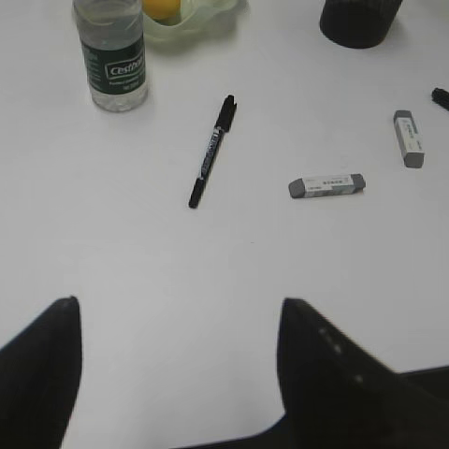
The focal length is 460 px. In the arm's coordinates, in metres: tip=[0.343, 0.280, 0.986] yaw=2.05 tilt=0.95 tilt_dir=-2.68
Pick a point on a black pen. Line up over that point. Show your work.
Black pen: pixel (229, 107)
Going straight down, the gripper lands at: (163, 442)
Gap right in the image ≈ 0.061 m
Gap up in the image ≈ 0.301 m
Image right, in the arm's axes = (cos(yaw), sin(yaw)) = (cos(2.05), sin(2.05)) = (-0.461, 0.887)
Image up, in the arm's axes = (-sin(yaw), cos(yaw)) = (-0.887, -0.461)
Move = gap right * image right + gap up * image up = 0.061 * (-0.461, 0.887) + 0.301 * (-0.887, -0.461) = (-0.295, -0.085) m
Target = tip + move = (0.343, 0.280) + (-0.295, -0.085) = (0.048, 0.195) m
Length of the move = sqrt((-0.295)^2 + (-0.085)^2) = 0.307 m
Already lined up (within 0.02 m)? 0.307 >= 0.02, so no
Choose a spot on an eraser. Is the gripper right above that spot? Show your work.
Eraser: pixel (406, 130)
Going straight down, the gripper lands at: (163, 442)
Gap right in the image ≈ 0.228 m
Gap up in the image ≈ 0.272 m
Image right, in the arm's axes = (cos(yaw), sin(yaw)) = (cos(2.05), sin(2.05)) = (-0.461, 0.887)
Image up, in the arm's axes = (-sin(yaw), cos(yaw)) = (-0.887, -0.461)
Move = gap right * image right + gap up * image up = 0.228 * (-0.461, 0.887) + 0.272 * (-0.887, -0.461) = (-0.346, 0.077) m
Target = tip + move = (0.343, 0.280) + (-0.346, 0.077) = (-0.003, 0.357) m
Length of the move = sqrt((-0.346)^2 + 0.077^2) = 0.354 m
Lined up (within 0.02 m)? 0.354 >= 0.02, so no
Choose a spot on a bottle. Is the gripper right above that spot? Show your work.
Bottle: pixel (108, 23)
Going straight down, the gripper lands at: (163, 442)
Gap right in the image ≈ -0.053 m
Gap up in the image ≈ 0.302 m
Image right, in the arm's axes = (cos(yaw), sin(yaw)) = (cos(2.05), sin(2.05)) = (-0.461, 0.887)
Image up, in the arm's axes = (-sin(yaw), cos(yaw)) = (-0.887, -0.461)
Move = gap right * image right + gap up * image up = -0.053 * (-0.461, 0.887) + 0.302 * (-0.887, -0.461) = (-0.243, -0.186) m
Target = tip + move = (0.343, 0.280) + (-0.243, -0.186) = (0.100, 0.094) m
Length of the move = sqrt((-0.243)^2 + (-0.186)^2) = 0.306 m
Lined up (within 0.02 m)? 0.306 >= 0.02, so no
